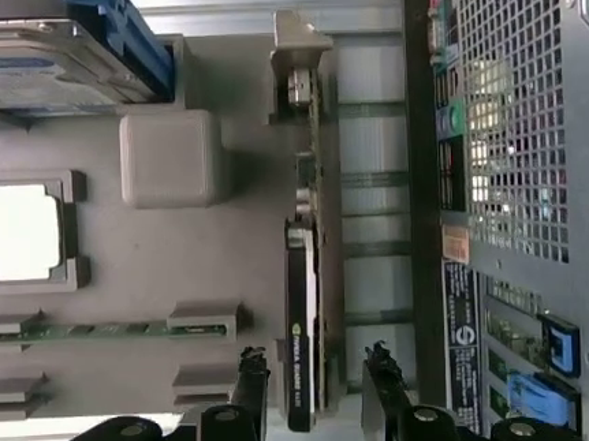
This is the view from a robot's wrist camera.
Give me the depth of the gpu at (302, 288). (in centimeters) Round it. 23 centimeters.
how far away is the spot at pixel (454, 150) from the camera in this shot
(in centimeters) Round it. 27 centimeters.
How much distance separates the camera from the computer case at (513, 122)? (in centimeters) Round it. 20 centimeters.
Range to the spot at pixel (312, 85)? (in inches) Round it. 9 inches.
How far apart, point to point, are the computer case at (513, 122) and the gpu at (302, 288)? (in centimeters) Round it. 11 centimeters.
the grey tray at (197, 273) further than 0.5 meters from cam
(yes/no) No.
